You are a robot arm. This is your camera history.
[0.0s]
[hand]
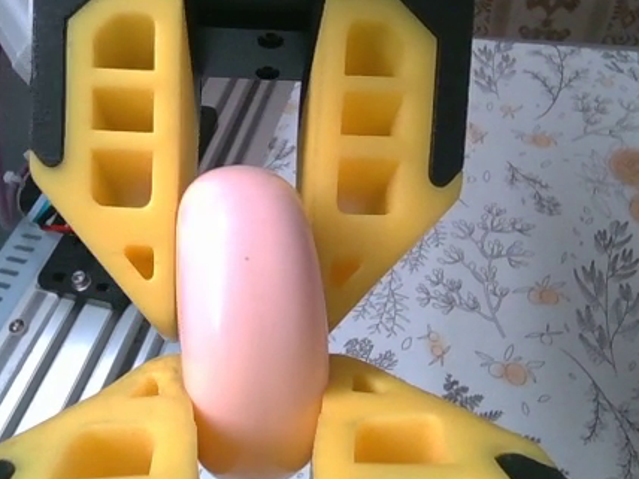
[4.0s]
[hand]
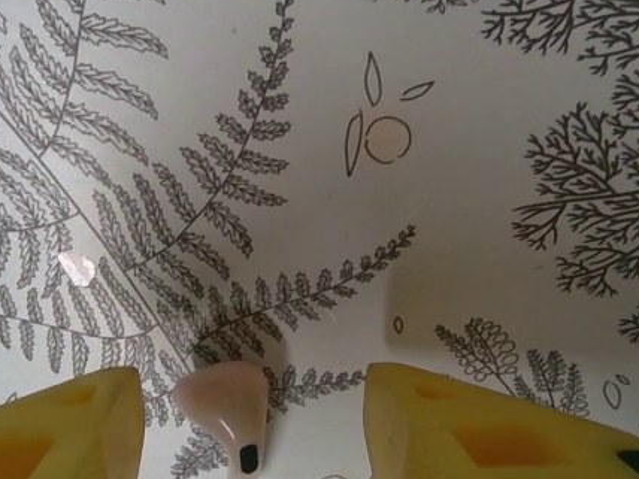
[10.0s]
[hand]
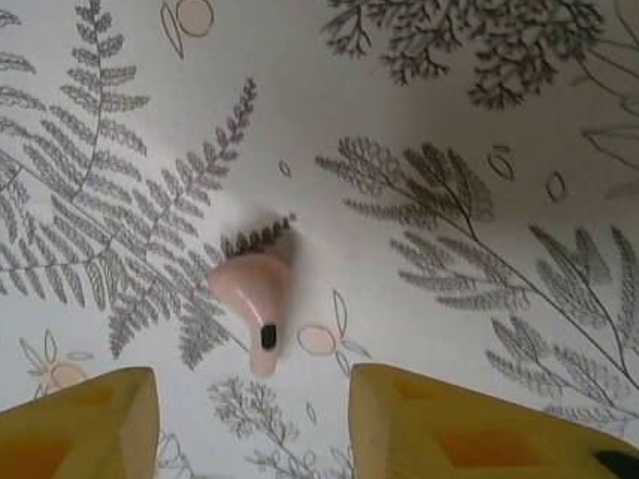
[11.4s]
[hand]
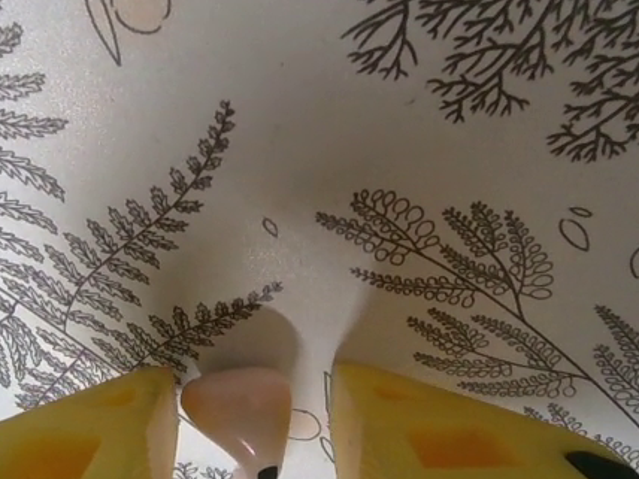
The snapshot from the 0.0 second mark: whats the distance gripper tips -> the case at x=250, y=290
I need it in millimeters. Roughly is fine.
Around 25 millimeters
